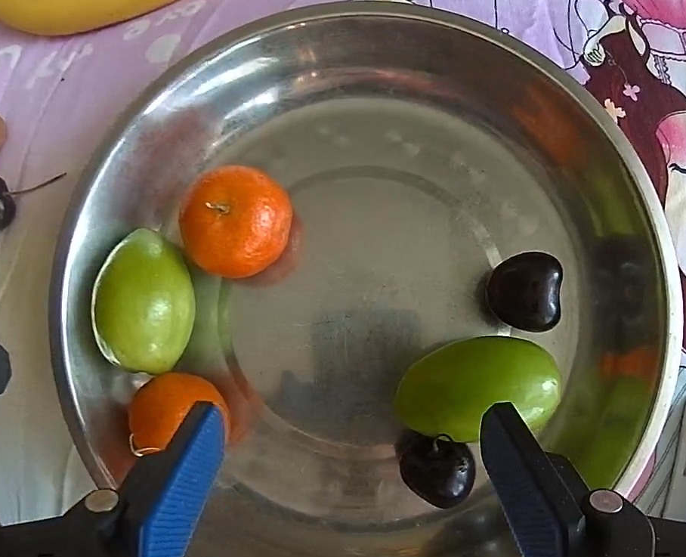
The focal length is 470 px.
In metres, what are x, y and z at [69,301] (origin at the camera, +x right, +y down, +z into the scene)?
(-0.102, 0.008, 0.153)

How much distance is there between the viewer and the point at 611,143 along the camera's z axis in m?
0.15

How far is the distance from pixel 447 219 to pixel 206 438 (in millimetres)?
124

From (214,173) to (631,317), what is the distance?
163 millimetres

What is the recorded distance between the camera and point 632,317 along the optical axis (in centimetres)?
15.2

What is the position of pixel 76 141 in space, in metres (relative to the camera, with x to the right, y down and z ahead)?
(-0.128, -0.066, 0.191)

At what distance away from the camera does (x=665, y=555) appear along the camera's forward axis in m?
0.06

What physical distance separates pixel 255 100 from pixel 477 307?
4.83 inches

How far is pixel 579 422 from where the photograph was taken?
159 millimetres

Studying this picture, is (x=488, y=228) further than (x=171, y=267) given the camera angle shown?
Yes

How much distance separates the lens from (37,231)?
18.5 centimetres

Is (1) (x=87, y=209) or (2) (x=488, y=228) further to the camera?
(2) (x=488, y=228)

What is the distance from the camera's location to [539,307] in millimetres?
151

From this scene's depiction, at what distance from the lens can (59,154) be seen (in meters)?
0.19

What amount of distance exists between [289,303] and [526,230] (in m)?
0.10

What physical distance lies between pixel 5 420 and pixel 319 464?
0.15 m

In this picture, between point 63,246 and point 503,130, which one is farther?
point 503,130

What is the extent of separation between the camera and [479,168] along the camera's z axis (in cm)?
18.1

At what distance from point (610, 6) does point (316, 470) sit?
10.82 inches

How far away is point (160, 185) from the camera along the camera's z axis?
0.18 meters

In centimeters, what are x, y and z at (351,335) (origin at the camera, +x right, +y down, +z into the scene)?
(0.3, 2.1, 17.5)
